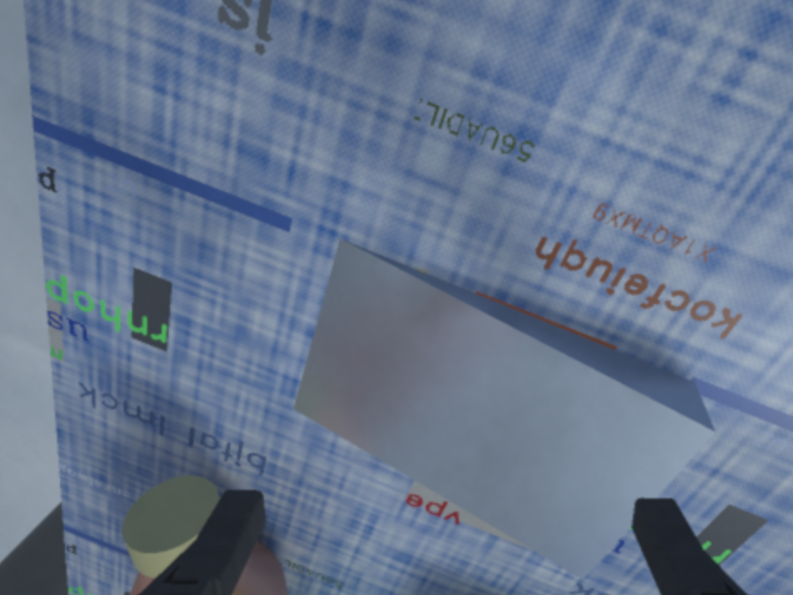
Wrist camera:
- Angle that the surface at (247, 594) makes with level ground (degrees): 89 degrees
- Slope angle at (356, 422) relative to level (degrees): 10 degrees
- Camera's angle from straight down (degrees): 34 degrees
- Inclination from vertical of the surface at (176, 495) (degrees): 0 degrees
